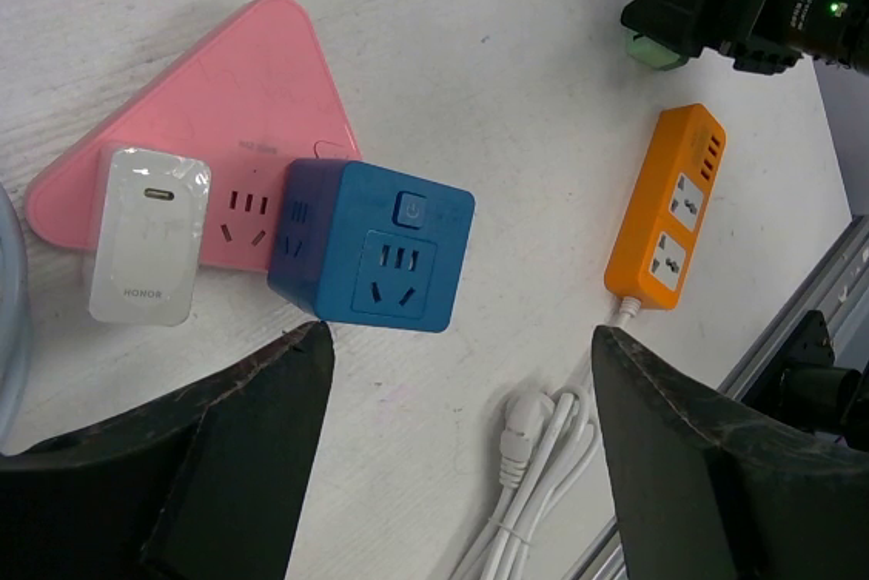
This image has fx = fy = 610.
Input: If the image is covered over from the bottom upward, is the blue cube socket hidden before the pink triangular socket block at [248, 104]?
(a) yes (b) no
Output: a
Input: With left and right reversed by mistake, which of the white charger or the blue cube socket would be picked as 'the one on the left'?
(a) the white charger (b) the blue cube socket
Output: b
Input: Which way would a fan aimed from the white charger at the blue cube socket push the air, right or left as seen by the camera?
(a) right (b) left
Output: a
